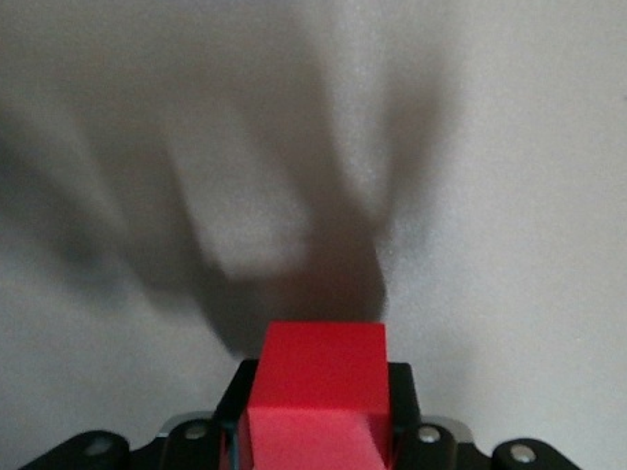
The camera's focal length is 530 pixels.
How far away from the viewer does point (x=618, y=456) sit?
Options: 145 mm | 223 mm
223 mm
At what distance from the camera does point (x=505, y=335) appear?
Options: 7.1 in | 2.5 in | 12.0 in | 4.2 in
7.1 in
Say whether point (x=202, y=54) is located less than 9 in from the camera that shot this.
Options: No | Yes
Yes
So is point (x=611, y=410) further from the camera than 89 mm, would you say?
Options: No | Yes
Yes
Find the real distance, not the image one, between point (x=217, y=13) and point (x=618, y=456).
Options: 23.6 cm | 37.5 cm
23.6 cm
